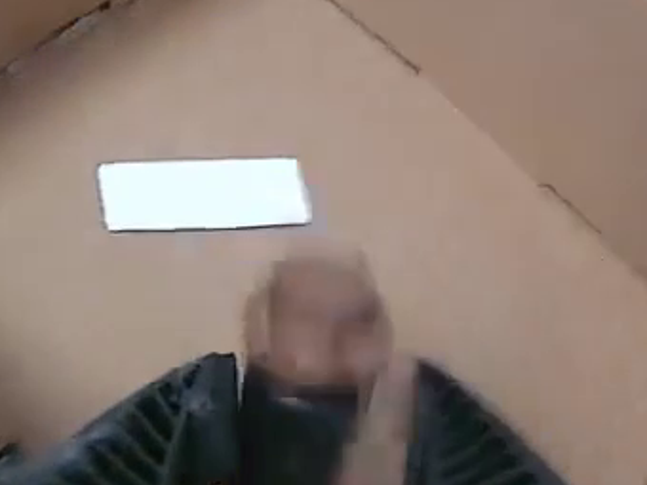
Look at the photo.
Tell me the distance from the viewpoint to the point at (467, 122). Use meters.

The distance from the camera to the point at (467, 122) is 0.258m.

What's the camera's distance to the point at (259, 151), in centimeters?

The camera sees the point at (259, 151) at a depth of 22.4cm.

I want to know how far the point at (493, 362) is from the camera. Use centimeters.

The estimated depth of the point at (493, 362) from the camera is 22.5cm.

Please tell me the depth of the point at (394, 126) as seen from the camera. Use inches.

The estimated depth of the point at (394, 126) from the camera is 9.7in.

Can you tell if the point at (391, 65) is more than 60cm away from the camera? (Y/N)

N.

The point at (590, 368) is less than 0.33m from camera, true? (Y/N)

Y.

